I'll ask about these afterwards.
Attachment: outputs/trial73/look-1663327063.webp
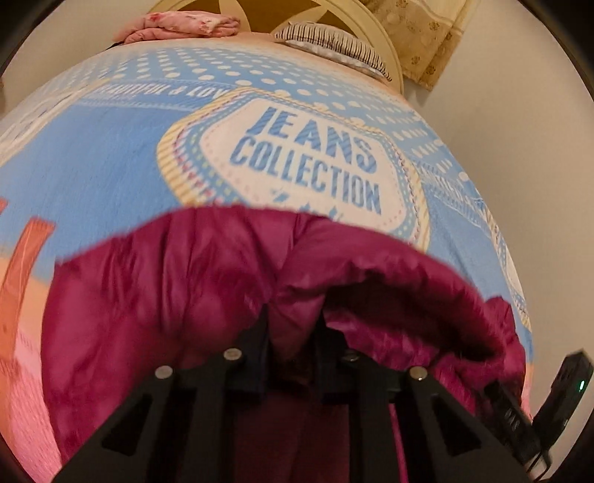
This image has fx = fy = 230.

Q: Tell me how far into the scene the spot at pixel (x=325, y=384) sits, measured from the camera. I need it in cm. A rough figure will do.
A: 7
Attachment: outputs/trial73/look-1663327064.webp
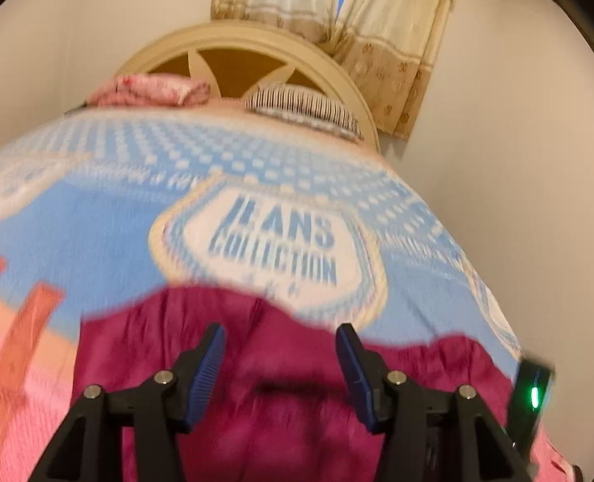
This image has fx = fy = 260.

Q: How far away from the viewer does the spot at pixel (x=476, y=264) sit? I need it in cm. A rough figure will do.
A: 122
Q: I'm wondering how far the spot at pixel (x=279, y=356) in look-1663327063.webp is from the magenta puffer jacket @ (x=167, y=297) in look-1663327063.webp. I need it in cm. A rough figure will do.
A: 6
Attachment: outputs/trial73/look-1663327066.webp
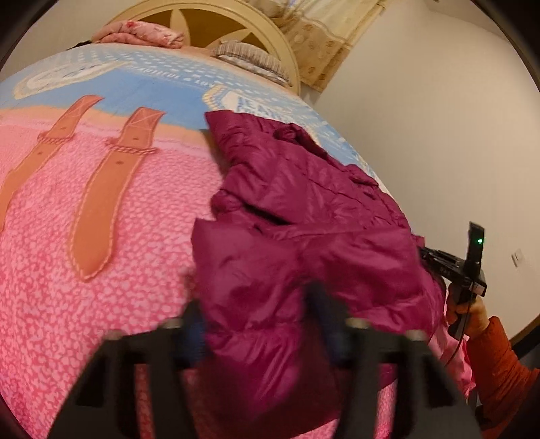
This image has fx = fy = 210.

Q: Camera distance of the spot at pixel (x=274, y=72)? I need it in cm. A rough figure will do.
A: 107
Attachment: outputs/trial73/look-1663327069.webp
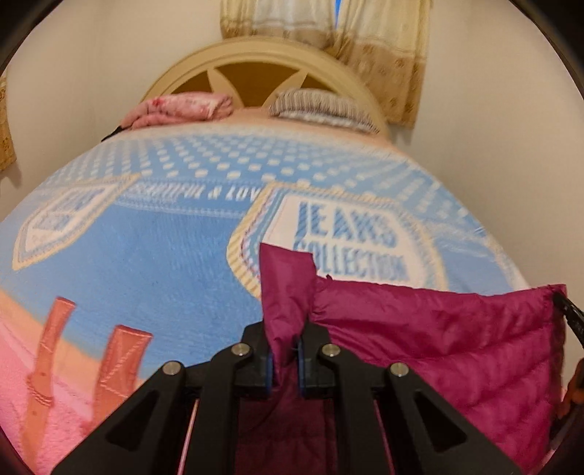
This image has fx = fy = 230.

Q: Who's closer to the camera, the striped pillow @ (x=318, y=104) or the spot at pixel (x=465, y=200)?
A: striped pillow @ (x=318, y=104)
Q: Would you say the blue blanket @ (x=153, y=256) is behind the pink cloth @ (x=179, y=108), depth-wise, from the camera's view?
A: no
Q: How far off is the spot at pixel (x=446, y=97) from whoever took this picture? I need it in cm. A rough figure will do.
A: 104
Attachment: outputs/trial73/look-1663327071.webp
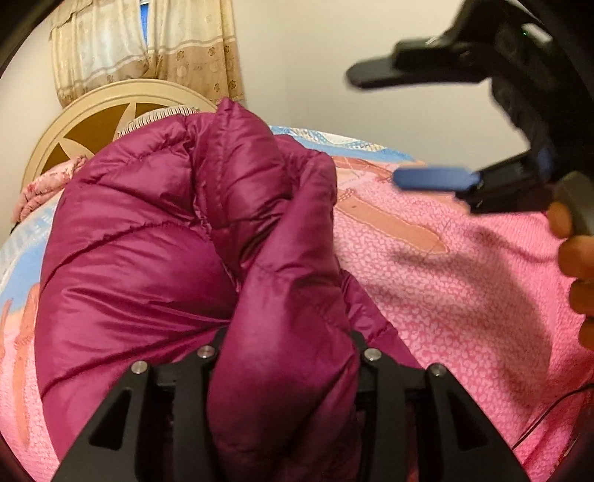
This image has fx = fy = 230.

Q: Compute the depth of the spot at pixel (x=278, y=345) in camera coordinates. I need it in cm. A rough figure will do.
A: 7
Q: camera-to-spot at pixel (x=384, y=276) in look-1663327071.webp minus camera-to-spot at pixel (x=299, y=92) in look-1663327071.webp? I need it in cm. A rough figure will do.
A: -133
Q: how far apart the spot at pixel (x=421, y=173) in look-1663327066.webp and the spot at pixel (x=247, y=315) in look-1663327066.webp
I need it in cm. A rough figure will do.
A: 155
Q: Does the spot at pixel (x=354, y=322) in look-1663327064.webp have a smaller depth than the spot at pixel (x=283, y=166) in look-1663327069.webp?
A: yes
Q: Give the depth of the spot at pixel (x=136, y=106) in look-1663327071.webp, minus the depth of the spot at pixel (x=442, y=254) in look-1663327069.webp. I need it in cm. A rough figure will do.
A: 70
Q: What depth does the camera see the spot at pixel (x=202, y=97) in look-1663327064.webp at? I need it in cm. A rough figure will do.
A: 103
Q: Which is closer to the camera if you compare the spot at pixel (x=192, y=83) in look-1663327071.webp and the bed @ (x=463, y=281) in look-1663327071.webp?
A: bed @ (x=463, y=281) in look-1663327071.webp
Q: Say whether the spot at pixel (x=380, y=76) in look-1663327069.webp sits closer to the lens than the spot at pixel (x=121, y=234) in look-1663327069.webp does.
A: no
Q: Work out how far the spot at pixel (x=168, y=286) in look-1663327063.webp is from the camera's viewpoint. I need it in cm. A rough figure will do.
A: 10
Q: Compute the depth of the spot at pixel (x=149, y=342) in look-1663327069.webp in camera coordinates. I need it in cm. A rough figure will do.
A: 16
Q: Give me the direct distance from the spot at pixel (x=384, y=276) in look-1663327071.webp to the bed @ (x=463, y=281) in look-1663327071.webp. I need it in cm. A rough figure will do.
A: 7
